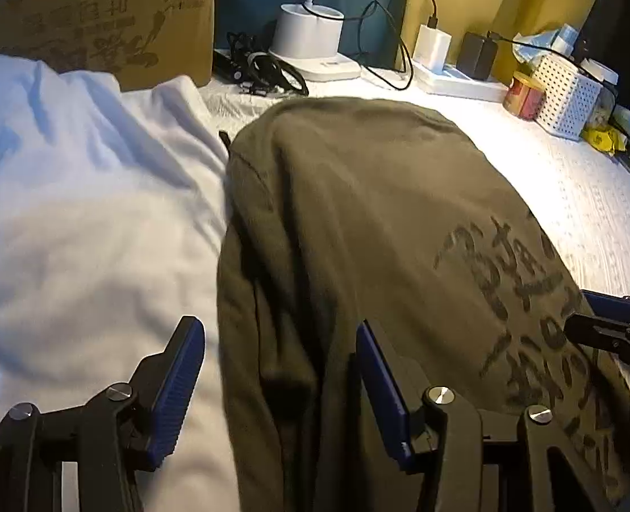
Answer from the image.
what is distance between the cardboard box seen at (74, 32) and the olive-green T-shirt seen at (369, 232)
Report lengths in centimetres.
26.9
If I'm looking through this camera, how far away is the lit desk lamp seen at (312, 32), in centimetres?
35.9
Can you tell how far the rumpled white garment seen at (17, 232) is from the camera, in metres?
0.126
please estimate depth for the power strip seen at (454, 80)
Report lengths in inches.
16.3
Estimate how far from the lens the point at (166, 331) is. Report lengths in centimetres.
14.2
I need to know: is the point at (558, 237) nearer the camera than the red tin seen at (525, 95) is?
yep
